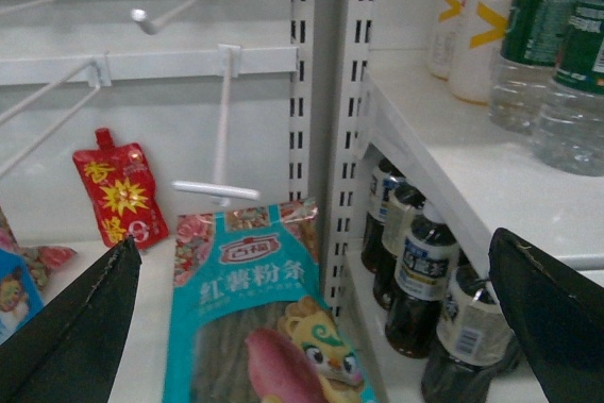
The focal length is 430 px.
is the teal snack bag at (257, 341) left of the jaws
yep
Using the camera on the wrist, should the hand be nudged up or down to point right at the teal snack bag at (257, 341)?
down
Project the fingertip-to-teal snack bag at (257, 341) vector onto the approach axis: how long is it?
7.5 in
